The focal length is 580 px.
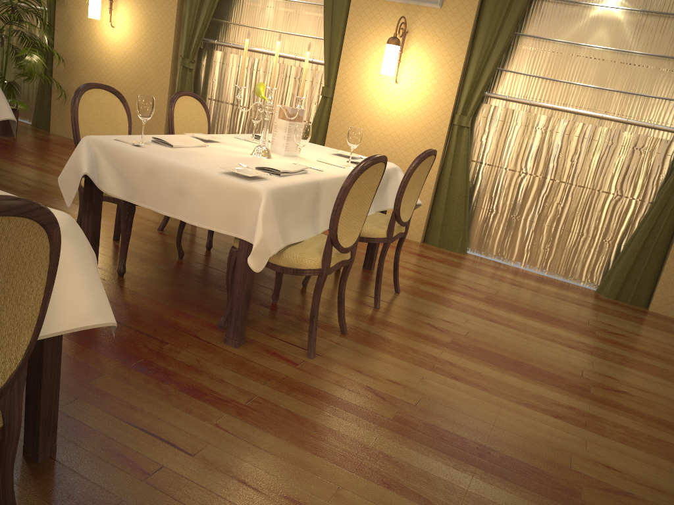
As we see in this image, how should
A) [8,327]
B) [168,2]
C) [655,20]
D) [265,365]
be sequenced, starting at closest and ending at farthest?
1. [8,327]
2. [265,365]
3. [655,20]
4. [168,2]

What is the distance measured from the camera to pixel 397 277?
12.1 feet

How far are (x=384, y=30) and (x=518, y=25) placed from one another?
1.09 m

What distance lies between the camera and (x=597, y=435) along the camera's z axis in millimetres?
2502

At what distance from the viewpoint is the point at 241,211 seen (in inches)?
97.2

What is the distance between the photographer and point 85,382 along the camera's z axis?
7.10ft

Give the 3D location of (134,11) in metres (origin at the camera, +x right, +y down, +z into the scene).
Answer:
(-2.06, -2.46, 5.94)

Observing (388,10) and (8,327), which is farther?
(388,10)

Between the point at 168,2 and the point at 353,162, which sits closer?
the point at 353,162

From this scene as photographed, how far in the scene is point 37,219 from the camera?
106cm

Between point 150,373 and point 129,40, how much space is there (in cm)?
480

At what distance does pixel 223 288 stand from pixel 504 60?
3.07m

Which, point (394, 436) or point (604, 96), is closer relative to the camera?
point (394, 436)

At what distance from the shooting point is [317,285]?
263 centimetres

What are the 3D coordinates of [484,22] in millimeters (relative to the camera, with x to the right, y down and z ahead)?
(1156, -1807, 4585)

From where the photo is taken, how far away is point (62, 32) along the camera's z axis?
640cm

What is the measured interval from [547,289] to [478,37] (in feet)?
6.76

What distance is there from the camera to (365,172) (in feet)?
8.20

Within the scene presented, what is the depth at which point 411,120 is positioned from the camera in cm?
495

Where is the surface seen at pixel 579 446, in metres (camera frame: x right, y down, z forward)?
(0.99, 0.79, 2.39)

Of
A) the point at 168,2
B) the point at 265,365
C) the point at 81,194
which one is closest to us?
the point at 265,365

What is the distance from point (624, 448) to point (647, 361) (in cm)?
118

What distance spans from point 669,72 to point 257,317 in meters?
3.56
